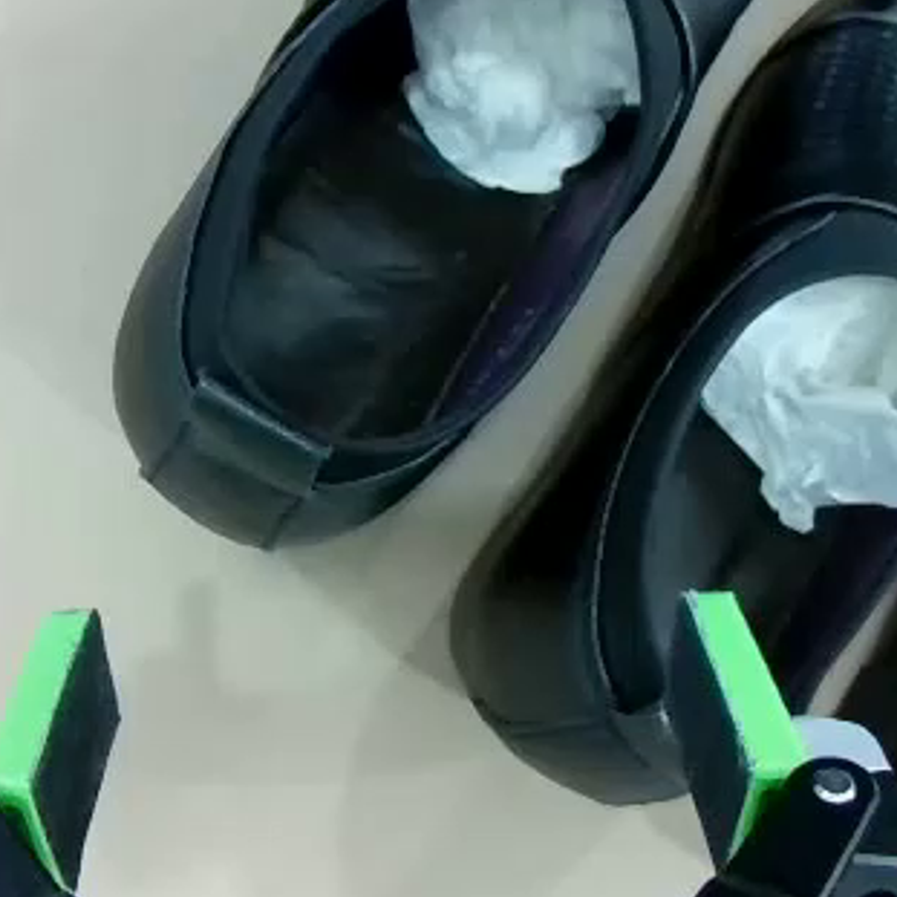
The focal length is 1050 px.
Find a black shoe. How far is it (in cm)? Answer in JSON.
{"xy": [338, 304], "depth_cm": 23.1}
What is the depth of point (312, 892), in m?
0.240
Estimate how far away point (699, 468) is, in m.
0.238
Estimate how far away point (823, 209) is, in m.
0.199
